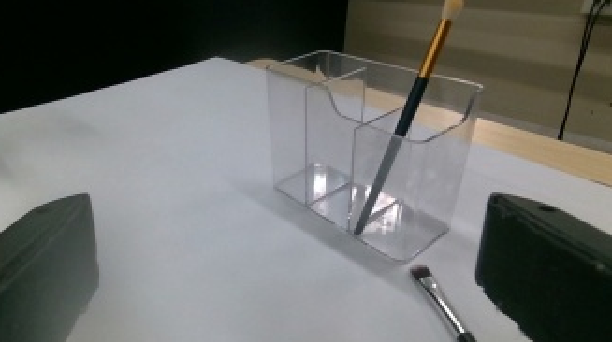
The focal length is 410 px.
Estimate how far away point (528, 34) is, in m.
1.220
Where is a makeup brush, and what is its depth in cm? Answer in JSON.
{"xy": [423, 275], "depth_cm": 23.5}
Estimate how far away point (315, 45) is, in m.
1.285
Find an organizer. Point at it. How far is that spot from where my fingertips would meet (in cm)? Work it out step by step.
Where the fingertips would meet: pixel (282, 205), depth ≈ 11.2 cm
Organizer: pixel (315, 133), depth ≈ 26.4 cm
Forward = object depth - fingertip depth = 26.4 - 11.2 = 15.2 cm
Right of the fingertips ≈ 3.3 cm
Down from the fingertips ≈ -3.8 cm
Distance = √(forward² + right² + down²) = √(15.2² + 3.3² + (-3.8)²) = 16.0 cm
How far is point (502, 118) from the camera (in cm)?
137.3
